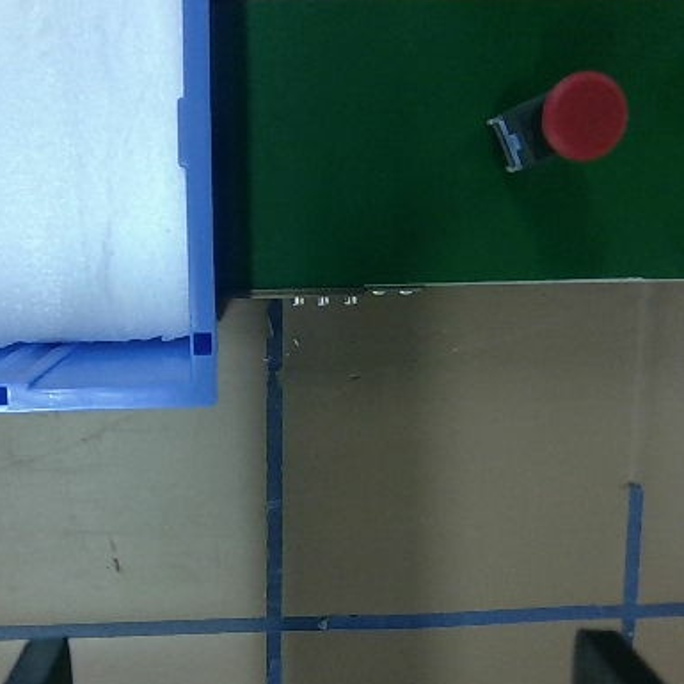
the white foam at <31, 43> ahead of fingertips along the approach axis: 12.5 inches
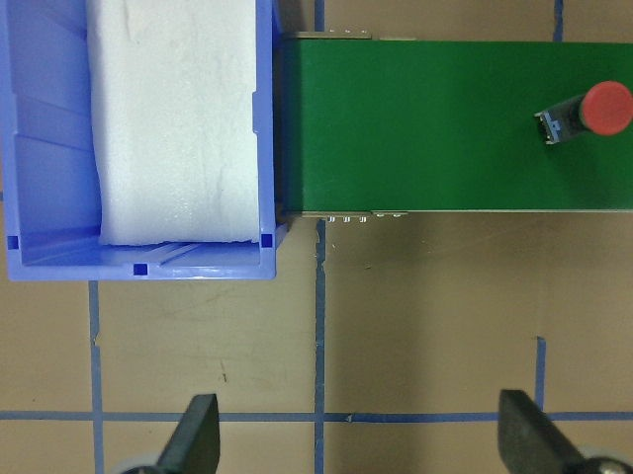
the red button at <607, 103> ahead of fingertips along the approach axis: 7.2 inches
